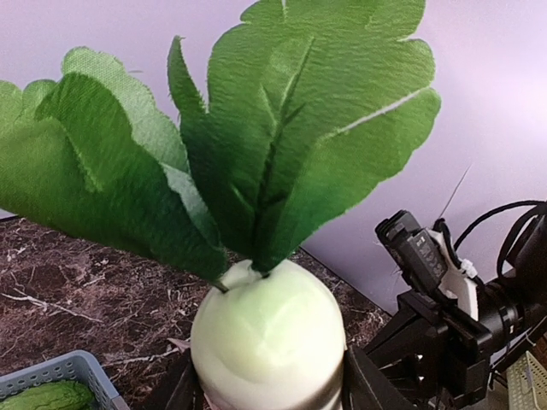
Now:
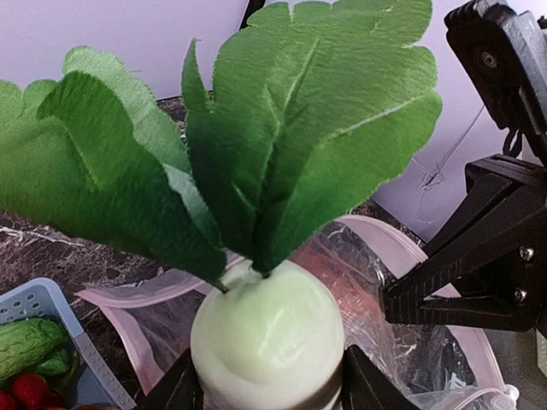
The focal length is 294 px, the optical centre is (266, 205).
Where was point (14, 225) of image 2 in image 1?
[38, 296]
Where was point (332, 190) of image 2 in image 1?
moved
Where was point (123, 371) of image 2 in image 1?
out of view
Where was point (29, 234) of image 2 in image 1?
[53, 306]
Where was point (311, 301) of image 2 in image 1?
moved
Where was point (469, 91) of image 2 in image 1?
[438, 187]
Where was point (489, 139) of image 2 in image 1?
[456, 228]
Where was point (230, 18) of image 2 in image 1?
hidden
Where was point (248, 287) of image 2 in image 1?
moved
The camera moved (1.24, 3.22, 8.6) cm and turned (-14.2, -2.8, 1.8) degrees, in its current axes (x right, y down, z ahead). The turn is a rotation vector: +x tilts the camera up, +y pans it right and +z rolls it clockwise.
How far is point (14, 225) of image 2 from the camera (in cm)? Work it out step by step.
In image 1: (38, 296)
Lens distortion: too large to triangulate
Depth by eye ≈ 28.8 cm
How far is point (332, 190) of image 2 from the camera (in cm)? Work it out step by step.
In image 1: it moved, so can't triangulate
Depth by eye ≈ 6.2 cm
